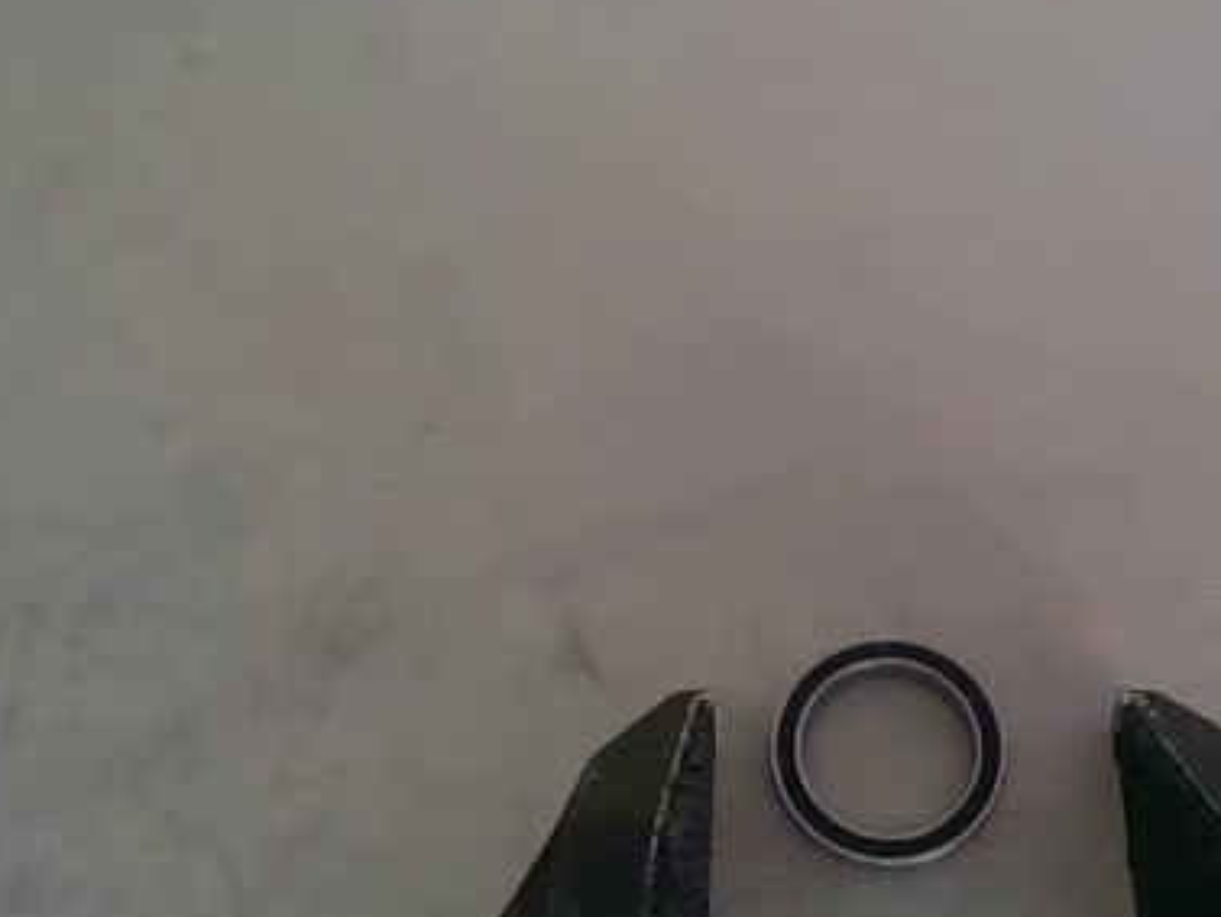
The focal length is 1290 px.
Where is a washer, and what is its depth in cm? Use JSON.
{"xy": [885, 656], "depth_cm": 11.0}
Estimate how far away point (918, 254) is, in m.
0.129
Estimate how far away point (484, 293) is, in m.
0.129
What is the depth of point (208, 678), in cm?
11.4
